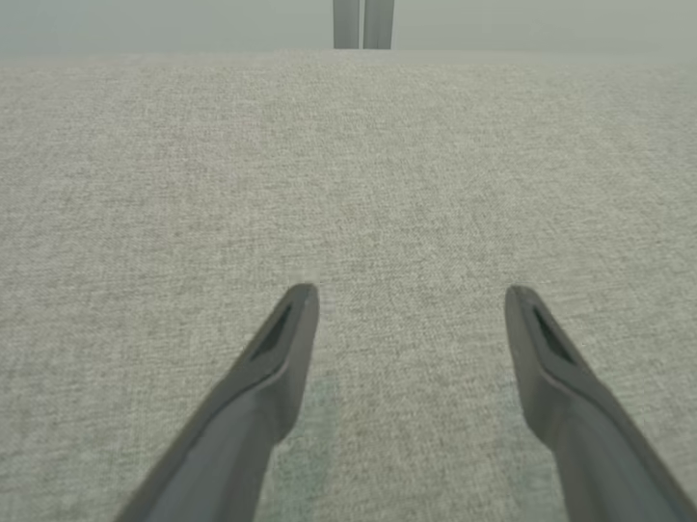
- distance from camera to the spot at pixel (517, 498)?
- About 101 millimetres.
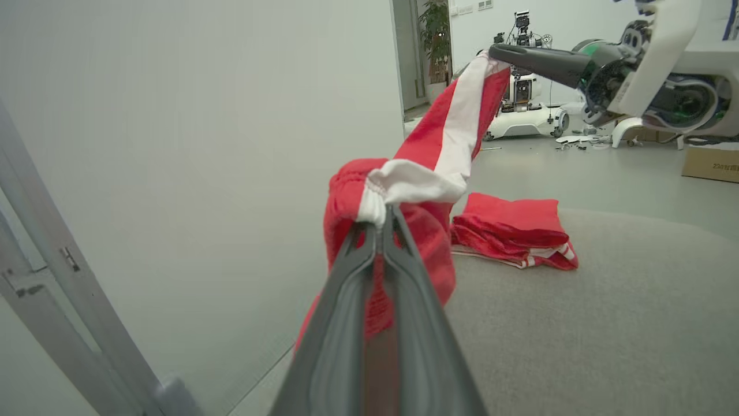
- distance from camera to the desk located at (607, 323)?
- About 278 millimetres.
